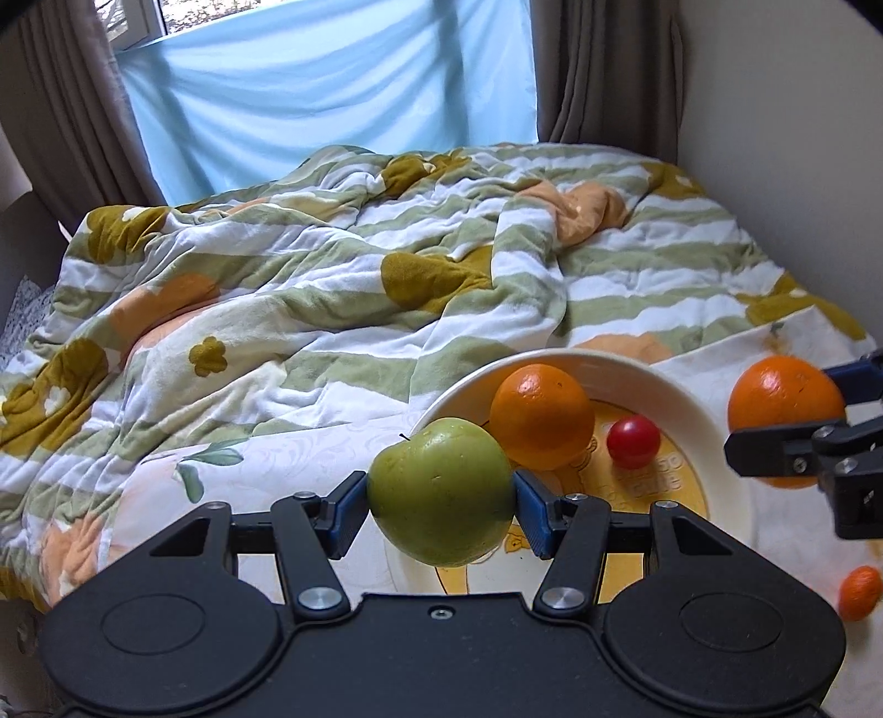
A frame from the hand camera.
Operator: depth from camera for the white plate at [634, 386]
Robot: 0.235 metres
